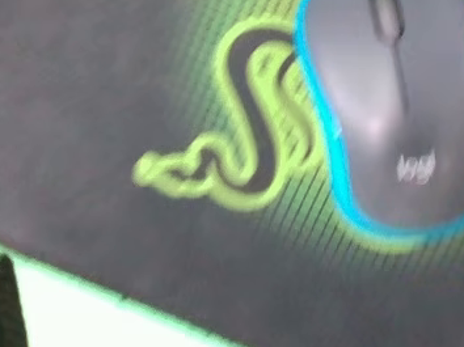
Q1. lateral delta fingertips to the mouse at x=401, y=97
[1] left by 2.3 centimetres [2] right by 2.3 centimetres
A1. 2

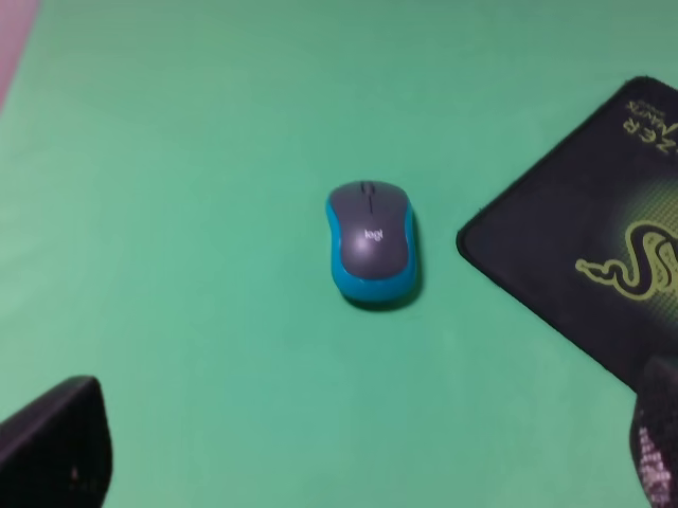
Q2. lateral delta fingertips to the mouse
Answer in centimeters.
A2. right by 1.6 centimetres

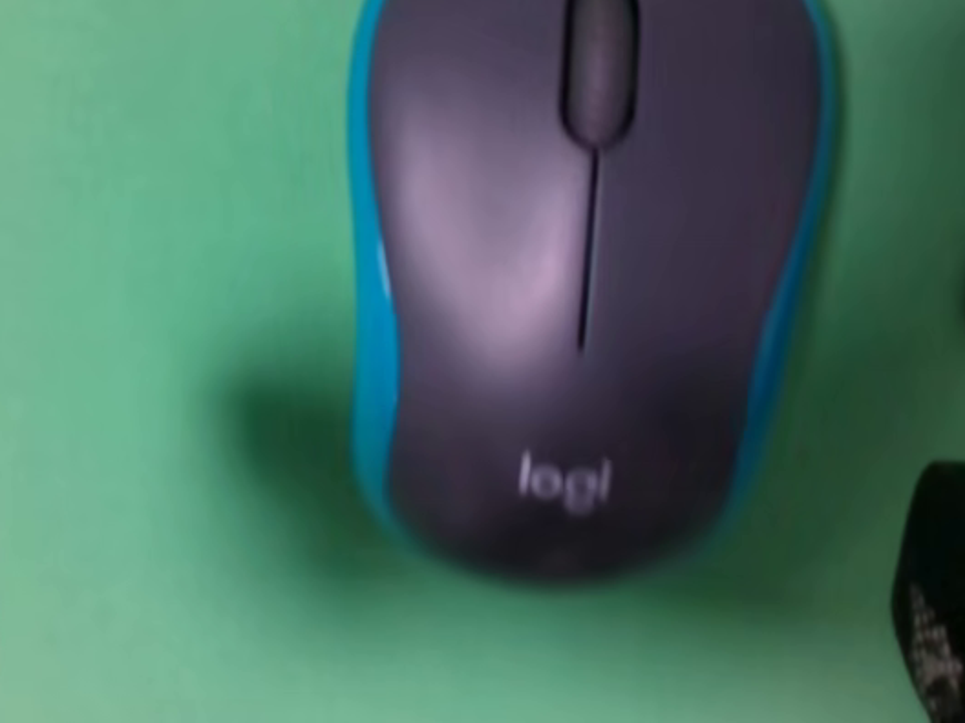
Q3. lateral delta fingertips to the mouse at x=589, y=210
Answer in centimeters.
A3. right by 1.9 centimetres

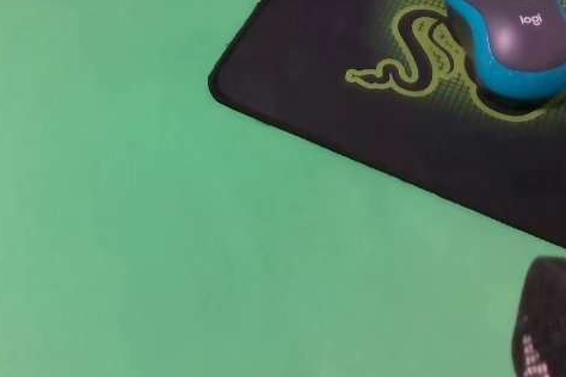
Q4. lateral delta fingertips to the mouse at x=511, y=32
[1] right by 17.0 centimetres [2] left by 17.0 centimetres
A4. 1

